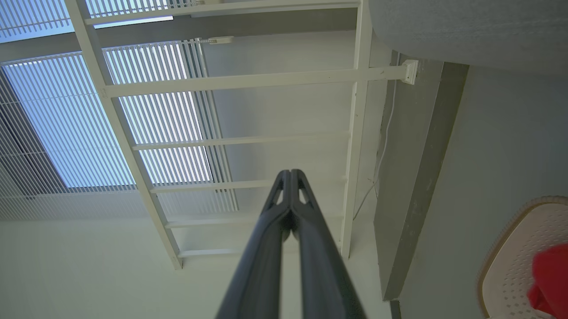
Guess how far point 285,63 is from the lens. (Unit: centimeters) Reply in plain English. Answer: In camera coordinates, point 285,63 has a depth of 87.8 centimeters.
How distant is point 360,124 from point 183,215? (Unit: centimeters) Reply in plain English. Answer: Point 360,124 lies at a distance from point 183,215 of about 97.9 centimeters.
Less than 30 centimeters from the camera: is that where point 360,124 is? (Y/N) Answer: N.
